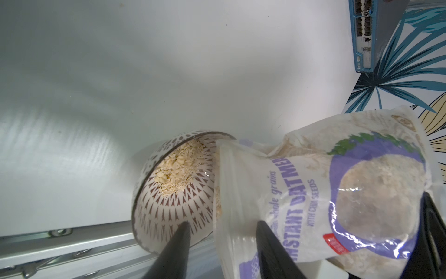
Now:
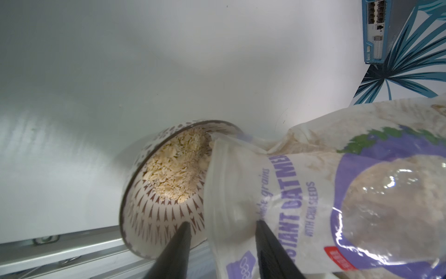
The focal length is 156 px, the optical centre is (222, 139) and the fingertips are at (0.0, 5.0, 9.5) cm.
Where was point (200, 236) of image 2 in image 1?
[201, 234]
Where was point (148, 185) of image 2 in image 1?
[154, 189]
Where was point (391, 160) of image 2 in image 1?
[368, 159]
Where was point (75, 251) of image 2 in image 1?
[87, 244]
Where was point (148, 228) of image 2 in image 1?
[154, 228]
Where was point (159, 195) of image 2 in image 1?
[163, 198]
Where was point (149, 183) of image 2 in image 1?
[154, 187]
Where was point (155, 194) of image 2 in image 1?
[160, 197]
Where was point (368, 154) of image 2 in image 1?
[351, 154]
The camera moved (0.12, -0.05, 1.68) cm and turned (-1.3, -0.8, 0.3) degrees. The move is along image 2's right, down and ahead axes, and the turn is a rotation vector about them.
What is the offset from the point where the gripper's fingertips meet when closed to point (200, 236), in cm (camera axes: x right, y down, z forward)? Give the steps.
Same point in image 1: (201, 234)
Lens distortion: small
With the camera's turn undone = (201, 234) rotated by (1.3, 0.8, -0.3) degrees = (204, 229)
Disparity in y = 229 - 236 = -7 px, too small to triangulate
Depth by eye ≈ 15.6 cm
Right of the camera ≈ -2.2 cm
Down from the camera ≈ 9.1 cm
From the fingertips = (right, down, depth) - fingertips = (-2.2, 9.1, 15.6) - (0.0, 5.0, 9.5) = (-2.2, 4.1, 6.1) cm
Between the fingers? no
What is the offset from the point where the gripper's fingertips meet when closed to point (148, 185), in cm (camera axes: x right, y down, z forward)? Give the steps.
Same point in image 1: (154, 189)
Lens distortion: small
With the camera's turn undone = (154, 189) rotated by (1.3, 0.8, -0.3) degrees = (157, 185)
Disparity in x = 157 - 148 = 9 px, too small to triangulate
Depth by eye ≈ 13.6 cm
Right of the camera ≈ -6.4 cm
Down from the camera ≈ 3.8 cm
From the fingertips = (right, down, depth) - fingertips = (-6.4, 3.8, 13.6) - (0.0, 5.0, 9.5) = (-6.4, -1.2, 4.1) cm
Between the fingers? no
